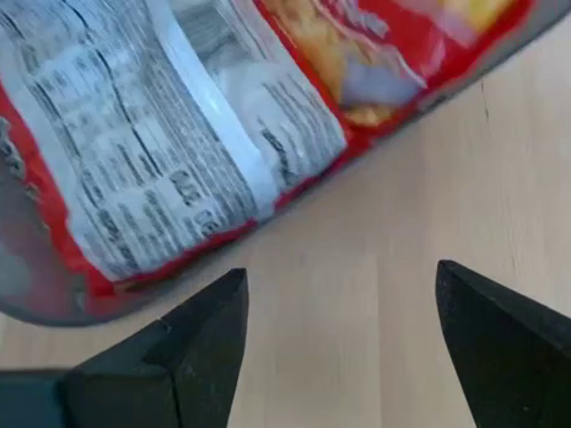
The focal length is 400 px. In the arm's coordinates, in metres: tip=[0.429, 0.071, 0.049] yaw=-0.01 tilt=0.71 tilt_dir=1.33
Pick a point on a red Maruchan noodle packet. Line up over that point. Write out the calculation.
Red Maruchan noodle packet: pixel (174, 110)
Going straight down, the gripper lands at: (300, 313)
Error right in the picture ≈ -0.051 m
Error up in the picture ≈ 0.060 m
Picture right, in the arm's axes = (cos(yaw), sin(yaw)) = (cos(-0.01), sin(-0.01)) = (1.000, -0.010)
Picture up, in the arm's axes = (-sin(yaw), cos(yaw)) = (0.010, 1.000)
Move = error right × picture right + error up × picture up = -0.051 × (1.000, -0.010) + 0.060 × (0.010, 1.000) = (-0.050, 0.061) m
Goal = tip + move = (0.429, 0.071) + (-0.050, 0.061) = (0.379, 0.132) m
Distance to move = √((-0.050)² + 0.061²) = 0.079 m
Lined up before moving (within 0.02 m)? 0.079 ≥ 0.02, so no
